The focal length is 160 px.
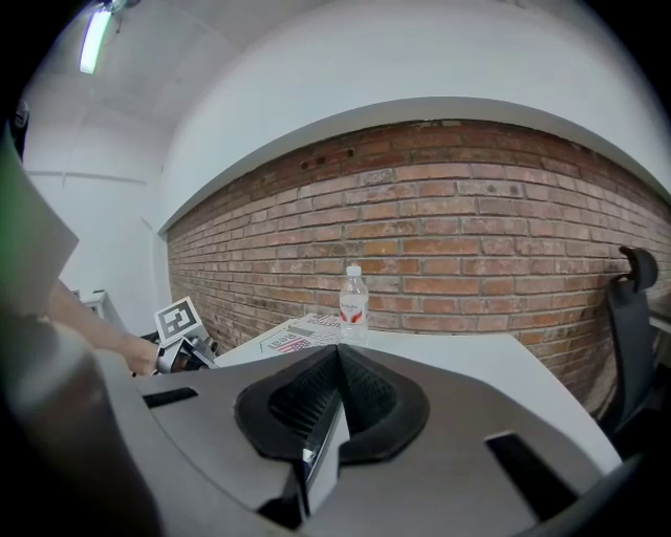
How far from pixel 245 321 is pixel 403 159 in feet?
3.42

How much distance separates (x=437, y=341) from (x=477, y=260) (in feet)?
0.87

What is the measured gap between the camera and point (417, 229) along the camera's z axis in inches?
17.32

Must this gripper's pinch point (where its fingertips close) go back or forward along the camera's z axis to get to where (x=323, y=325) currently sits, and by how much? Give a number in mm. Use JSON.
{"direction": "forward", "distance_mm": 384}

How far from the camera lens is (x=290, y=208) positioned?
61.7cm

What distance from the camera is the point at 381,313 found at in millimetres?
501

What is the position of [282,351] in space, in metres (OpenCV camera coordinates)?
(-0.128, 0.201, 0.342)

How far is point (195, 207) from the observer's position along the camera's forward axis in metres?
1.02

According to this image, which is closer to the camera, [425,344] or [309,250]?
[425,344]

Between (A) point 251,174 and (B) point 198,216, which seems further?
(B) point 198,216

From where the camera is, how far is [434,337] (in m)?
0.42

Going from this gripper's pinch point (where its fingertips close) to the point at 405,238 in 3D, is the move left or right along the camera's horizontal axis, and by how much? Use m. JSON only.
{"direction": "right", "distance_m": 0.218}

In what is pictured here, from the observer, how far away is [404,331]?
474 millimetres

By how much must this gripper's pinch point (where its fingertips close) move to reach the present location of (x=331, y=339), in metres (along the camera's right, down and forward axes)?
(-0.005, 0.138, 0.295)

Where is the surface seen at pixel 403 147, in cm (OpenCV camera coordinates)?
(22.0, -39.7, 42.8)

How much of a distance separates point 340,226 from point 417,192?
0.899ft

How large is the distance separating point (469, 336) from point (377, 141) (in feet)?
2.33

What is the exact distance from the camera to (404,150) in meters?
0.43

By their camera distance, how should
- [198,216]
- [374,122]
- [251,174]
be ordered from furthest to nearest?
1. [198,216]
2. [251,174]
3. [374,122]

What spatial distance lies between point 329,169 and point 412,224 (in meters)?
0.36

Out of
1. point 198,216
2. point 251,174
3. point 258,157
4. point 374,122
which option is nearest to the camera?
point 374,122

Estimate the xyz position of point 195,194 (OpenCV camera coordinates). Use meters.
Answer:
(-0.886, -0.460, 0.751)

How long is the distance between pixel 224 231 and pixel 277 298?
558 millimetres

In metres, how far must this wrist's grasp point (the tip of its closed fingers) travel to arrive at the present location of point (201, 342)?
0.22

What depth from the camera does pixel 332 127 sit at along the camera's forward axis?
0.42 m

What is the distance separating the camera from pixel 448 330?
0.42 m

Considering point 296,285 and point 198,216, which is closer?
point 296,285
